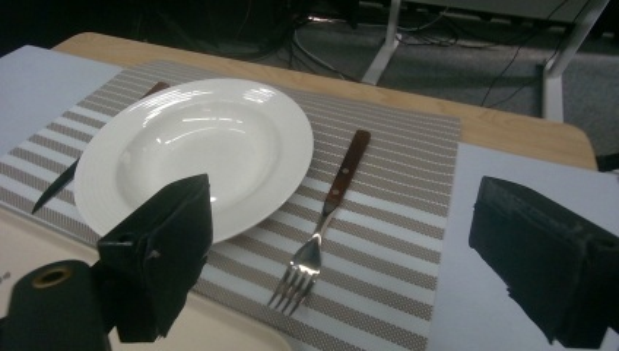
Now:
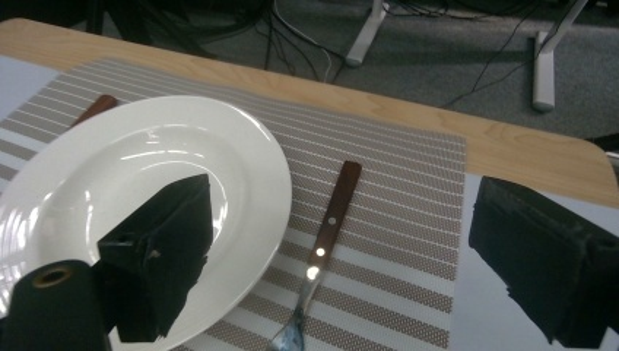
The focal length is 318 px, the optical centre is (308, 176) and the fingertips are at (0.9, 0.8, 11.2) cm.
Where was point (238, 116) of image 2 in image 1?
[273, 94]
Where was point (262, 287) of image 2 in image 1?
[283, 216]
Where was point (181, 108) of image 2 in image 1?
[227, 87]
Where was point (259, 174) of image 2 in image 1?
[287, 133]
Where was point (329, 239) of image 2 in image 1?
[342, 184]
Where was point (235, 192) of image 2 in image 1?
[267, 147]
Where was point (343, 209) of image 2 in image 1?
[355, 165]
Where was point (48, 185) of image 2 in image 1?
[119, 142]
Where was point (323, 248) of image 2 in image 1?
[338, 190]
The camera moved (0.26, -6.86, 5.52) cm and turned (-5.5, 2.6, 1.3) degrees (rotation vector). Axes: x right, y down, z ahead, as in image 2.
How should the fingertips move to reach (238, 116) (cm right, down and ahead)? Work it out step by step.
Match in image 1: (273, 94)
Lens distortion: small
Without the rotation = (273, 94) rotated by (5.5, -2.6, -1.3) degrees = (255, 61)
Shift in y = 61 - 116 = -55 px
Pixels from centre = 61 - 176 = -115 px
Depth = (focal length * move down - pixels from centre * move ahead) / shift = (318 * (-6.86) - (-115) * 5.52) / (-55) = (-2181.48 - (-634.8)) / (-55) = -1546.68 / (-55) = 28.1 cm
Right of the camera = (x - centre x) * depth / focal length = (238 - 308) * 28.1 / 318 = -6.2 cm
Down from the camera = (y - centre y) * depth / focal length = (116 - 176) * 28.1 / 318 = -5.3 cm
From the fingertips = (right, down, depth) - fingertips = (-6.2, -5.3, 28.1) - (0.9, 0.8, 11.2) = (-7.1, -6.1, 16.9) cm
Between the fingers? no
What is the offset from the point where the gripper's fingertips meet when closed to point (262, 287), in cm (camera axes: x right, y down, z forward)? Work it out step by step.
Match in image 1: (283, 216)
Lens distortion: small
Without the rotation = (283, 216) rotated by (5.5, -2.6, -1.3) degrees = (269, 186)
Shift in y = 186 - 287 = -101 px
Pixels from centre = 186 - 176 = 10 px
Depth = (focal length * move down - pixels from centre * move ahead) / shift = (318 * (-6.86) - 10 * 5.52) / (-101) = (-2181.48 - 55.2) / (-101) = -2236.68 / (-101) = 22.1 cm
Right of the camera = (x - centre x) * depth / focal length = (262 - 308) * 22.1 / 318 = -3.2 cm
Down from the camera = (y - centre y) * depth / focal length = (287 - 176) * 22.1 / 318 = 7.7 cm
From the fingertips = (right, down, depth) - fingertips = (-3.2, 7.7, 22.1) - (0.9, 0.8, 11.2) = (-4.1, 6.9, 10.9) cm
Between the fingers? no
